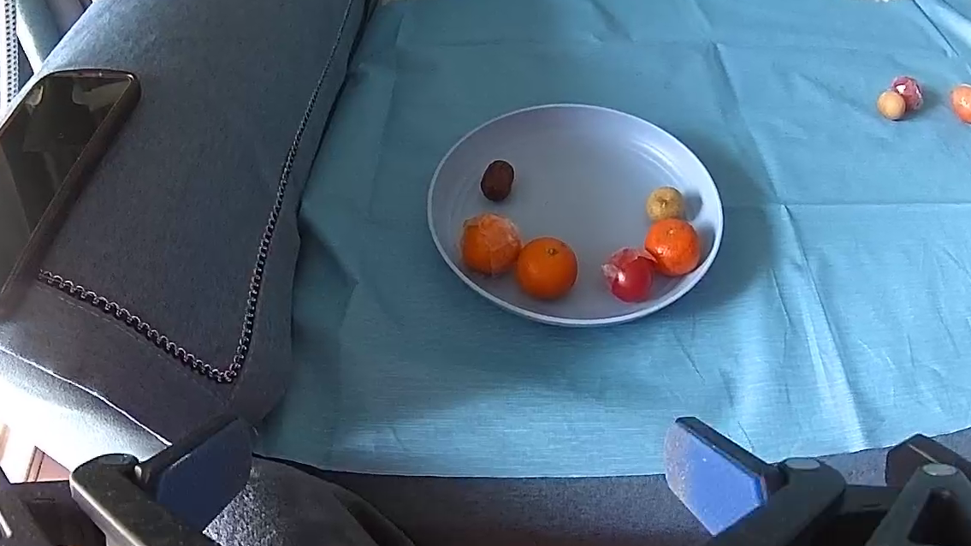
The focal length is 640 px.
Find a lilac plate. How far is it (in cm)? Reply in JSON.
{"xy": [587, 165], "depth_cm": 45.8}
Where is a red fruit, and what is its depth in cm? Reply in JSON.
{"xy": [630, 273], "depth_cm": 37.4}
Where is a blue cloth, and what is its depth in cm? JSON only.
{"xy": [891, 288], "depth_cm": 37.3}
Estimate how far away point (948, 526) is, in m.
0.07
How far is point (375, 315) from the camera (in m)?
0.39
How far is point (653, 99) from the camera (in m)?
0.51
